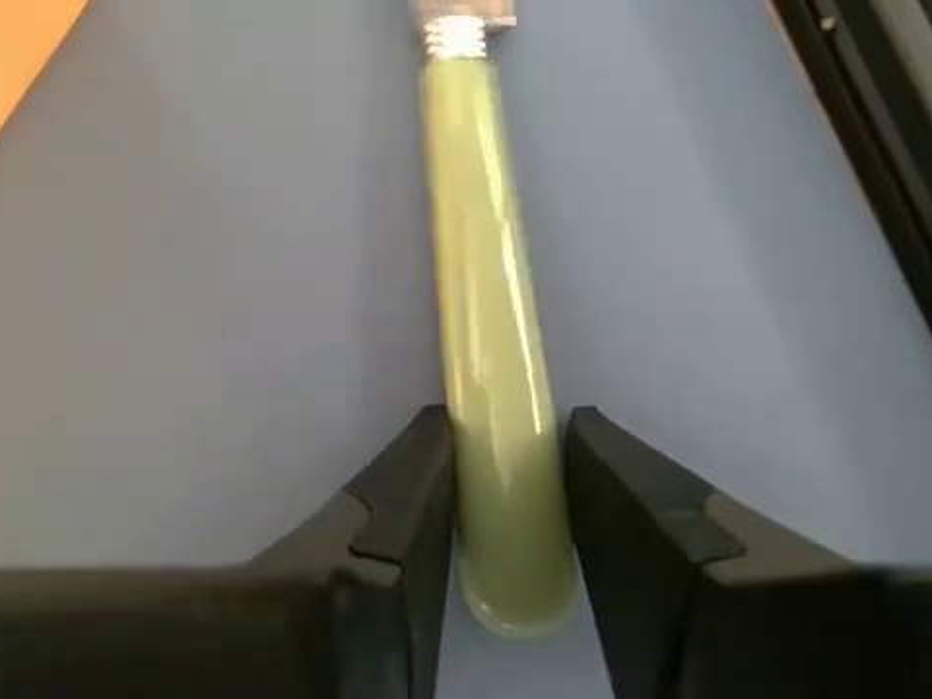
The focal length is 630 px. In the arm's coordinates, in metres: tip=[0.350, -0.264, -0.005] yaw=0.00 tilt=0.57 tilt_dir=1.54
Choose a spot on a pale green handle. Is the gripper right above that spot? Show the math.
Pale green handle: at (519, 573)
Where the gripper would land: (495, 453)
Offset right in the picture ≈ 0.001 m
Offset up in the picture ≈ -0.018 m
Picture right, in the arm's axes = (cos(yaw), sin(yaw)) = (cos(0.00), sin(0.00)) = (1.000, 0.000)
Picture up, in the arm's axes = (-sin(yaw), cos(yaw)) = (0.000, 1.000)
Move = offset right · picture right + offset up · picture up = 0.001 · (1.000, 0.000) + (-0.018) · (0.000, 1.000) = (0.001, -0.018) m
New position = tip + move = (0.350, -0.264) + (0.001, -0.018) = (0.351, -0.282) m
Distance to move = √(0.001² + (-0.018)²) = 0.018 m
Lined up (within 0.02 m)? 0.018 < 0.02, so yes
